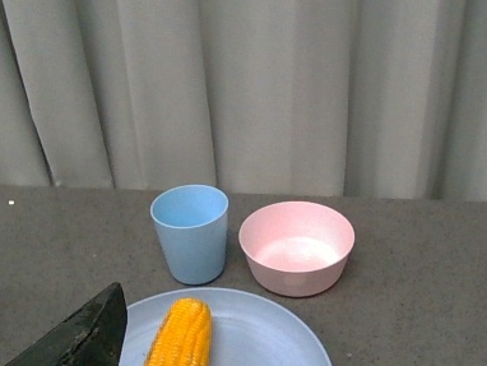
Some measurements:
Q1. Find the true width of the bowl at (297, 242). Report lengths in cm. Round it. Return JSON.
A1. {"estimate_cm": 11}

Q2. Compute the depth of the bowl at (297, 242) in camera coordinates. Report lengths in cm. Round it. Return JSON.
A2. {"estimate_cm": 58}

